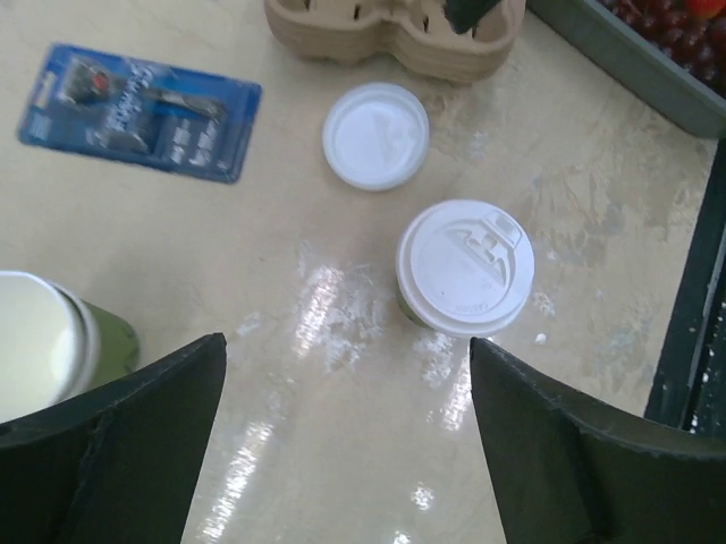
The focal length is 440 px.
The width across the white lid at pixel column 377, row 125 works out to nine centimetres.
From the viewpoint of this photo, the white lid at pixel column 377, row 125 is thirty-nine centimetres away.
